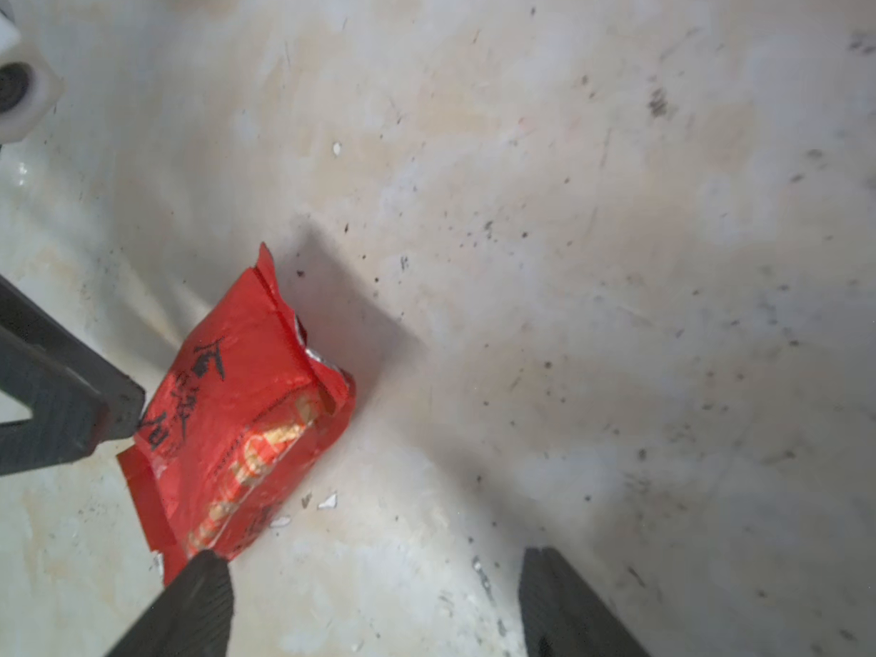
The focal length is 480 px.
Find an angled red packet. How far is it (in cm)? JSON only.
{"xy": [247, 410], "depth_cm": 13.0}
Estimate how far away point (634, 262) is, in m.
0.105
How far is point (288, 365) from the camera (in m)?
0.131
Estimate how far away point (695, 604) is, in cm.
9.4
